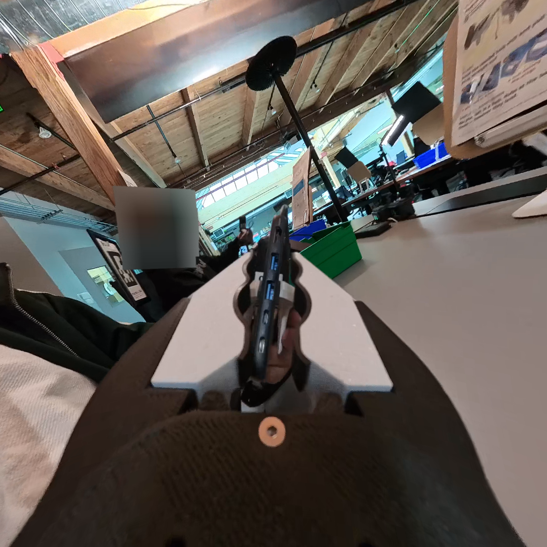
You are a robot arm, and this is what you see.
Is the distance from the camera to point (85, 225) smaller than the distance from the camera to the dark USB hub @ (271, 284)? no
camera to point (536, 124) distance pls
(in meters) 0.285 meters from the camera.
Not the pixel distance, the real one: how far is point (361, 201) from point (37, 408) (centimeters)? Roughly 327.4 centimeters.
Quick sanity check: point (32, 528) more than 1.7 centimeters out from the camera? yes
